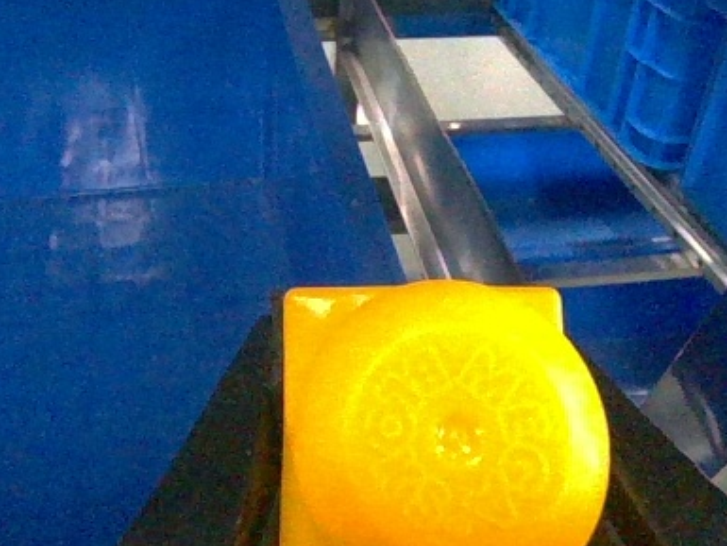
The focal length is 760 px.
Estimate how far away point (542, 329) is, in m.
0.069
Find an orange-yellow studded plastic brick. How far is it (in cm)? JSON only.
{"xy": [448, 452], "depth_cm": 6.3}
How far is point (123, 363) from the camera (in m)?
0.449
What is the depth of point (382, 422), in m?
0.064
